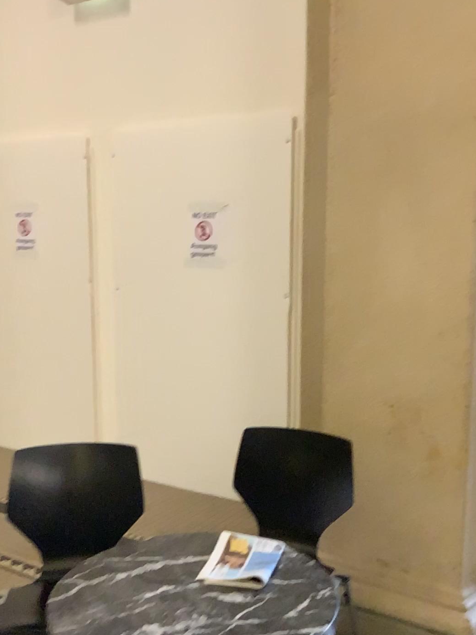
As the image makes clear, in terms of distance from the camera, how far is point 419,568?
258 centimetres

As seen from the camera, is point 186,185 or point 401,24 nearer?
point 401,24

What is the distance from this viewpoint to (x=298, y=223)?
3424mm

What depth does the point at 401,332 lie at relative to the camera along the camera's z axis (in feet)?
8.37

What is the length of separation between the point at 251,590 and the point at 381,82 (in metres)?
1.71

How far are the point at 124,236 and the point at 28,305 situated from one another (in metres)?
0.98

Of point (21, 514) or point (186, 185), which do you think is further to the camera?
point (186, 185)

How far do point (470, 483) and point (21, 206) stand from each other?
136 inches

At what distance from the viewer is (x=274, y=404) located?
3915 millimetres

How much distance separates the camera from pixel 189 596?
160 cm

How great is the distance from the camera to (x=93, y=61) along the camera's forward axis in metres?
4.41

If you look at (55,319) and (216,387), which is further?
(55,319)

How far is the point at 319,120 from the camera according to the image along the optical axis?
8.61ft

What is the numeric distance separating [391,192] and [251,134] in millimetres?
1527

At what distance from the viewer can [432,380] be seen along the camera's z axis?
8.22ft

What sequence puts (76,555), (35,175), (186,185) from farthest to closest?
(35,175)
(186,185)
(76,555)

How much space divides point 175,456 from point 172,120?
1.93 metres

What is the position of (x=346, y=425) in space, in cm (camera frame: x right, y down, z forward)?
(40, 40, 270)

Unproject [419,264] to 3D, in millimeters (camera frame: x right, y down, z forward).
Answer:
(610, -178, 2495)

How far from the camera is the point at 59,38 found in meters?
4.54

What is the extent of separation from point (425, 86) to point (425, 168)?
0.85 feet

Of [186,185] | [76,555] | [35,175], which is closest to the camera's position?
[76,555]

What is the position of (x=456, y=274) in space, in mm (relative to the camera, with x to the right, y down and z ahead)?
(716, -140, 2426)
